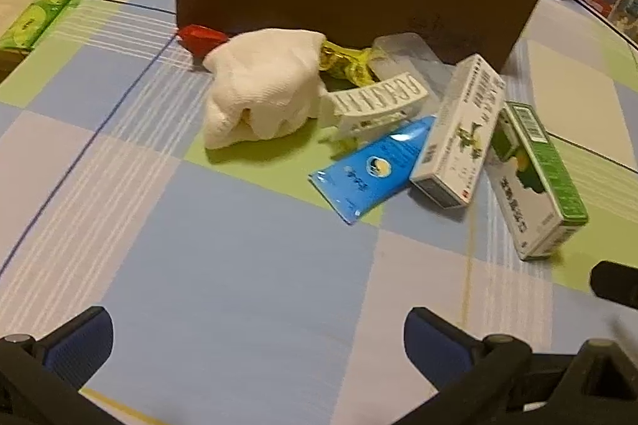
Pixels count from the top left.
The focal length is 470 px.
How wide should I open the fingers to get around the white cloth?
Options: 7.8cm | 4.3cm
=> 7.8cm
Can you estimate how far the blue packet at pixel x=372, y=173 is from the white carton at pixel x=449, y=168?
Options: 5.7cm | 3.8cm | 8.5cm
=> 5.7cm
Find the depth of the white carton at pixel x=449, y=168.
Options: 30.3cm | 56.9cm
=> 30.3cm
